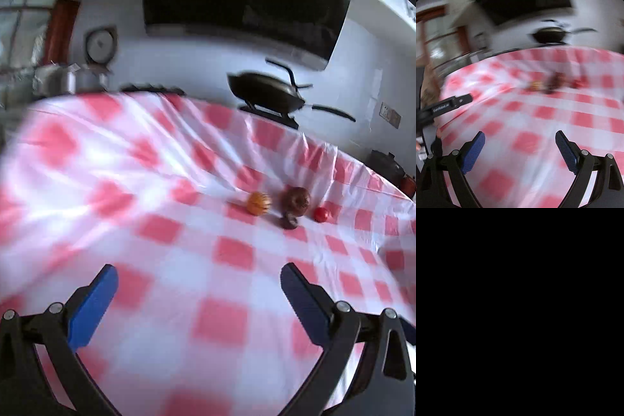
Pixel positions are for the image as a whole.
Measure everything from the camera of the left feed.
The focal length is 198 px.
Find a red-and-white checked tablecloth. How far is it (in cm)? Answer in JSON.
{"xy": [169, 243], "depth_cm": 26.5}
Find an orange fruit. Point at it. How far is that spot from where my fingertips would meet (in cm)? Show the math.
Where the fingertips would meet: pixel (200, 262), depth ≈ 13.1 cm
Orange fruit: pixel (258, 203), depth ≈ 35.0 cm
Ahead = object depth - fingertip depth = 35.0 - 13.1 = 21.9 cm
Right of the fingertips ≈ 10.7 cm
Down from the fingertips ≈ -4.8 cm
Total distance = sqrt(ahead^2 + right^2 + down^2) = sqrt(21.9^2 + 10.7^2 + (-4.8)^2) = 24.8 cm
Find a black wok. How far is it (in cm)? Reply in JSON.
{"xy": [267, 91], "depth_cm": 52.1}
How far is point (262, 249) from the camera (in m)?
0.292
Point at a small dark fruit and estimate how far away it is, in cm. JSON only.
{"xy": [289, 221], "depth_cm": 34.0}
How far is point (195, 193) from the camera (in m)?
0.389
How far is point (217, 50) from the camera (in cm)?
72.5
